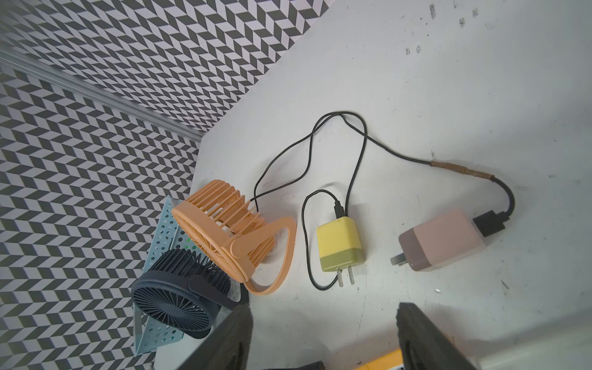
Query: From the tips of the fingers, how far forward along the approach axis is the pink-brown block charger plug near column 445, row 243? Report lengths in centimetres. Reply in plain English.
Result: The approach-axis offset between the TCP and the pink-brown block charger plug near column 445, row 243 is 4.5 centimetres.
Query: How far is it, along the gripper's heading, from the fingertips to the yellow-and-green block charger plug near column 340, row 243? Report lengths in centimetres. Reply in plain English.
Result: The axial distance from the jaws to the yellow-and-green block charger plug near column 340, row 243 is 9.5 centimetres.
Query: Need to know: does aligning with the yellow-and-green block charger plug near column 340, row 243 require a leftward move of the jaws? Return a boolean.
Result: false
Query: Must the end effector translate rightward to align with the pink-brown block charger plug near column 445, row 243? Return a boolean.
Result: true
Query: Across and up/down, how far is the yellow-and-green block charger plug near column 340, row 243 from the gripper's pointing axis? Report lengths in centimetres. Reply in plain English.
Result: Aligning the claw with the yellow-and-green block charger plug near column 340, row 243 in gripper coordinates takes 2.6 centimetres to the right and 4.1 centimetres down.
